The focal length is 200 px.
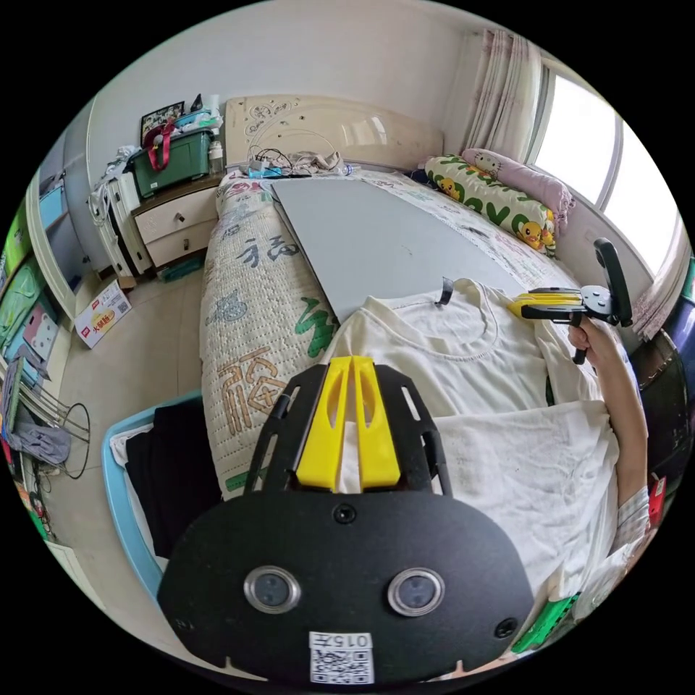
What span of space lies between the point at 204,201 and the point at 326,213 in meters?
1.149

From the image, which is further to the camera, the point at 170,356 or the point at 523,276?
the point at 170,356

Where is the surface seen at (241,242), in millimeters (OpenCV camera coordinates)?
(-286, -293, 440)

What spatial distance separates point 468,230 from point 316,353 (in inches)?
36.60

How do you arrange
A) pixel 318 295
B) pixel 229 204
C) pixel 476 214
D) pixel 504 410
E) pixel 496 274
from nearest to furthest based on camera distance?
pixel 504 410 → pixel 318 295 → pixel 496 274 → pixel 229 204 → pixel 476 214

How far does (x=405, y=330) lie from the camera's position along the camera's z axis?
0.278 m

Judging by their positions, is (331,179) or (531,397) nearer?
(531,397)

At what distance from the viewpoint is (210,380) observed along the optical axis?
25.2 cm

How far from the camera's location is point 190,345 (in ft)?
3.026

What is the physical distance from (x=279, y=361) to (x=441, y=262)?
42.7 cm

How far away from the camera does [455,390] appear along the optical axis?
23.6 cm

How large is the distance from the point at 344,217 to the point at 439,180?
5.264 ft

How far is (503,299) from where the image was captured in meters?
0.355

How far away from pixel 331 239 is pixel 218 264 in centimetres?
28.1

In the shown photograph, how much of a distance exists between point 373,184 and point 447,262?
0.982 metres

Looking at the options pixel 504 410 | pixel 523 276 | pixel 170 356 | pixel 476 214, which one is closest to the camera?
pixel 504 410

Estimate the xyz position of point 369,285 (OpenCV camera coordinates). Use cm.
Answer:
(3.2, -11.9, 33.5)

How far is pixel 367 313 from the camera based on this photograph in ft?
0.862

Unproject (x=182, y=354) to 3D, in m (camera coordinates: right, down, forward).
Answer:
(-0.921, -0.004, 0.883)

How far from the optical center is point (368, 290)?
326 mm

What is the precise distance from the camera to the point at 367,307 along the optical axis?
0.273 metres

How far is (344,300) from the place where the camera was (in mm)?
305

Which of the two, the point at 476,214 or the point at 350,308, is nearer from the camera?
the point at 350,308
